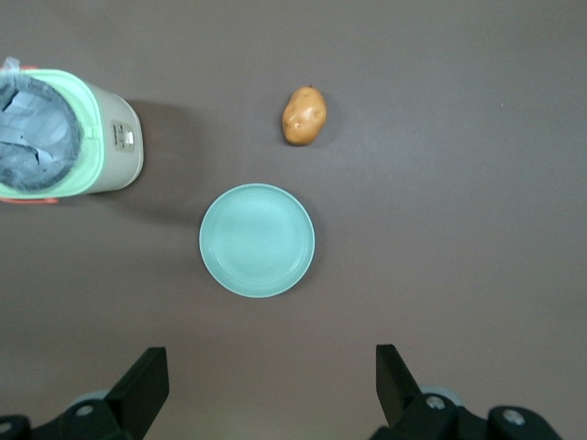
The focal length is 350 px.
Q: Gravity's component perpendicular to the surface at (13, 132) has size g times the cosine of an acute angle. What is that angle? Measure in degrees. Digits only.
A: 46
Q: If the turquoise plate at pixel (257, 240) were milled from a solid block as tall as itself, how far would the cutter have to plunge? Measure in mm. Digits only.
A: 15
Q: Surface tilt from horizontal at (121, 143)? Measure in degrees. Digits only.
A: 86
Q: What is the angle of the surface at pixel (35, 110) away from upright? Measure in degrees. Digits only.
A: 73
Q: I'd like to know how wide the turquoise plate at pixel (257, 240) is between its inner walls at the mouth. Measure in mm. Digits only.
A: 186
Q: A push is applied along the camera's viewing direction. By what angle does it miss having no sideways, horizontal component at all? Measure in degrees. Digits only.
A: 7
